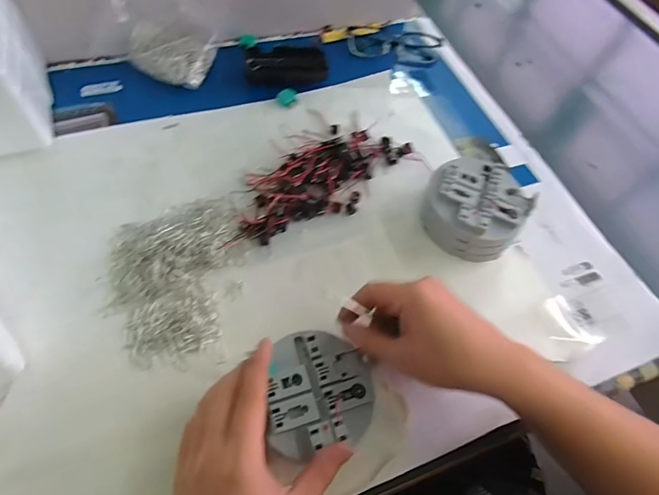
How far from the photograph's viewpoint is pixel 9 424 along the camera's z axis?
0.31m

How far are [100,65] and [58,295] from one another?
0.33 m

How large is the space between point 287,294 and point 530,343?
23.9cm

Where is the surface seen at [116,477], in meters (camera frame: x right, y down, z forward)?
(-0.165, 0.177, 0.304)

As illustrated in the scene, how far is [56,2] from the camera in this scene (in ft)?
1.48

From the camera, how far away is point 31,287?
1.154 feet

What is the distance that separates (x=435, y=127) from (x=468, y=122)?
6.4cm

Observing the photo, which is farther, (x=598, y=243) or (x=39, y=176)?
(x=598, y=243)

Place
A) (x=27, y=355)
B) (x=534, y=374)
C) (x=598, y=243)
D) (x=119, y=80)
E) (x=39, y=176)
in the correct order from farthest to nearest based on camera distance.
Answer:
1. (x=119, y=80)
2. (x=598, y=243)
3. (x=39, y=176)
4. (x=27, y=355)
5. (x=534, y=374)

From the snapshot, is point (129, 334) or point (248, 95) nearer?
point (129, 334)

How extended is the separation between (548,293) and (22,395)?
1.626 ft

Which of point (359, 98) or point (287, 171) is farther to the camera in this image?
point (359, 98)

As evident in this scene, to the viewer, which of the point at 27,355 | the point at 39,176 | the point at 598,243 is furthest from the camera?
the point at 598,243

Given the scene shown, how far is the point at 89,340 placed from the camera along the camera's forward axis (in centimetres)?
34.9

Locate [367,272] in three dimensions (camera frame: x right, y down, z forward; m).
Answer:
(0.039, 0.026, 0.409)

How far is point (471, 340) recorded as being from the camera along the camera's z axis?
286mm

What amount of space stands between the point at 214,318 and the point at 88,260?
13.9cm

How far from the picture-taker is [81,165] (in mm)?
431

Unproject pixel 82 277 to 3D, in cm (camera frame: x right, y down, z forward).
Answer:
(-23.5, 2.8, 37.1)

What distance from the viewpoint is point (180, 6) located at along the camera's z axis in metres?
0.49

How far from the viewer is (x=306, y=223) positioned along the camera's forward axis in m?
0.43

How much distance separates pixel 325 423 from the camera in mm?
318

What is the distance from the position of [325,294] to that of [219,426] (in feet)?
0.51
